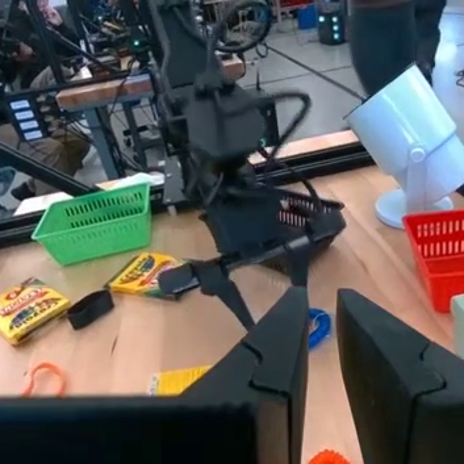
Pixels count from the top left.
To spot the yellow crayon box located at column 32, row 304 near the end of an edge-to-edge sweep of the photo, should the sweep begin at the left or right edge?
right
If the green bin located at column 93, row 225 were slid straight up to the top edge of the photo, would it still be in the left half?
yes
